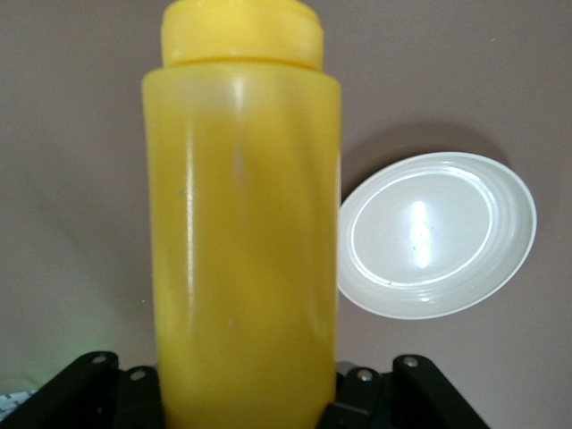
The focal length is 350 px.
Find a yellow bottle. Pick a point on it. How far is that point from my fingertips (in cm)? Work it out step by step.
Where the fingertips would meet: at (265, 341), depth ≈ 16.4 cm
Yellow bottle: at (241, 102), depth ≈ 6.8 cm
Ahead = object depth − fingertip depth = 6.8 − 16.4 = -9.6 cm
Right of the fingertips ≈ 0.2 cm
Down from the fingertips ≈ -8.2 cm
Total distance = √(ahead² + right² + down²) = √((-9.6)² + 0.2² + (-8.2)²) = 12.6 cm
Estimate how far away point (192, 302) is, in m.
0.074
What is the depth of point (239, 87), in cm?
6.8
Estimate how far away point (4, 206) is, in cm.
35.9
